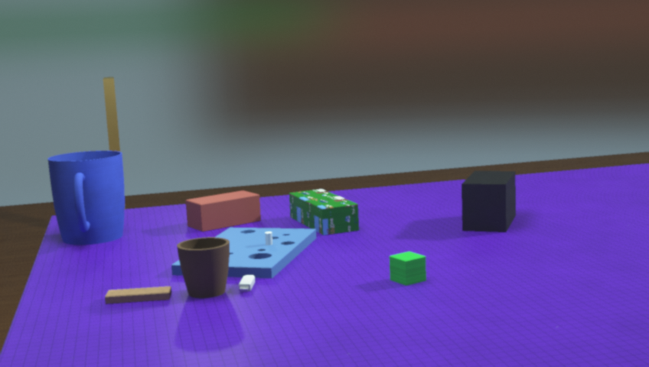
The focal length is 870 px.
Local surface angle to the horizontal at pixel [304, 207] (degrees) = 90
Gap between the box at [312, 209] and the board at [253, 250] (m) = 0.013
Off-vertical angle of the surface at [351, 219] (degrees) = 0
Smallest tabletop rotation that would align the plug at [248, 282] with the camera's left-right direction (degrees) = 86
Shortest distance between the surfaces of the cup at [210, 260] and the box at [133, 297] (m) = 0.014
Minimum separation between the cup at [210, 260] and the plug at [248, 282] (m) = 0.012
